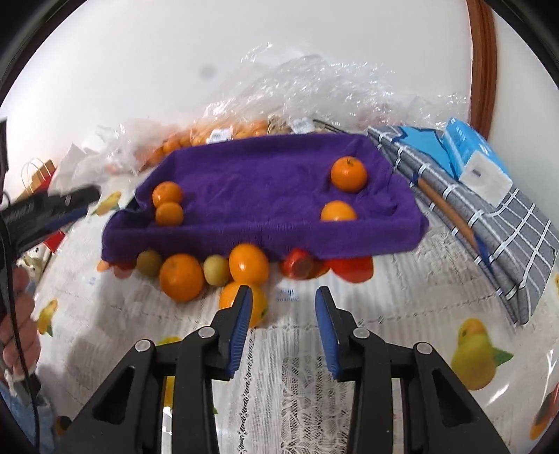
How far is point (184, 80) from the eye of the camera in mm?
362

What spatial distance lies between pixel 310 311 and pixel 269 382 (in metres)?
0.061

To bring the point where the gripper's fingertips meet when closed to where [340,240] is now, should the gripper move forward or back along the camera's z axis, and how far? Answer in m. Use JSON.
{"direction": "forward", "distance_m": 0.039}

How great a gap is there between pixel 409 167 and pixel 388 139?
0.052 metres

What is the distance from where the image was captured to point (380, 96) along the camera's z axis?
342 millimetres

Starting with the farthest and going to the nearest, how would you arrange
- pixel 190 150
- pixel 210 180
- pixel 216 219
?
1. pixel 190 150
2. pixel 210 180
3. pixel 216 219

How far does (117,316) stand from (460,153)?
0.462 m

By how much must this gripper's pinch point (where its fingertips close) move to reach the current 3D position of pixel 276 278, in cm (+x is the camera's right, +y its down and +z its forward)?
(-0.7, -0.2, 4.8)

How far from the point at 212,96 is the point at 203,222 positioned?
1.134 ft

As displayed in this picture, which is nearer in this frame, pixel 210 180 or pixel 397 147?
pixel 397 147

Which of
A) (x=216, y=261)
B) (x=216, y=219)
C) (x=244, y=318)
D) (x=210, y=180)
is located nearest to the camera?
(x=244, y=318)

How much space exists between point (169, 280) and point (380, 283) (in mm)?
171

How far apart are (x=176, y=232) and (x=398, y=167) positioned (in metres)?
0.271

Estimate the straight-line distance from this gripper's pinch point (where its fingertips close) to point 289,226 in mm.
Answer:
58

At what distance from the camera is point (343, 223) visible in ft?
0.534

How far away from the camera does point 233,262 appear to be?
161 millimetres

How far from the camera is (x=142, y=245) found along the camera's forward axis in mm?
186

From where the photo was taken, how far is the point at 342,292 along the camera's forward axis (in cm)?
16.2

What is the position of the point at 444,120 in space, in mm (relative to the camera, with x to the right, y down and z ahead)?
(371, -269, 334)

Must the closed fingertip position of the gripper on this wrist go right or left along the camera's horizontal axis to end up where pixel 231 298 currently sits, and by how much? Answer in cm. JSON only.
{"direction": "left", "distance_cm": 3.5}

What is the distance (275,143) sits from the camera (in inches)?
12.21

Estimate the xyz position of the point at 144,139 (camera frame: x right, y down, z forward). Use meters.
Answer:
(-0.269, -0.188, 0.318)

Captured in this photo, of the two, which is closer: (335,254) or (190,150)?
(335,254)

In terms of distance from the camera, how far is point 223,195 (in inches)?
10.20

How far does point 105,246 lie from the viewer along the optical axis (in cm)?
19.3

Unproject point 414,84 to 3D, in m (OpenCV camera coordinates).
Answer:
(0.309, -0.360, 0.338)

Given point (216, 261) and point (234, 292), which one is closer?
point (234, 292)
